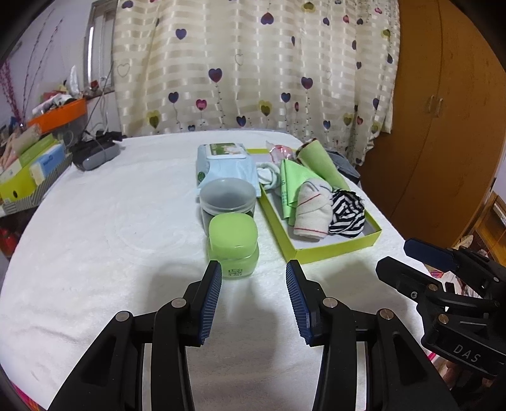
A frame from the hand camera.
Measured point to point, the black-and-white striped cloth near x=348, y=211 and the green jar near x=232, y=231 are 18.5 cm apart.
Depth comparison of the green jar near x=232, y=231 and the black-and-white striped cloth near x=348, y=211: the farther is the black-and-white striped cloth.
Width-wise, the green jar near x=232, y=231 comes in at 4.7 cm.
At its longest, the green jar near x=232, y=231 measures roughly 6.9 cm.
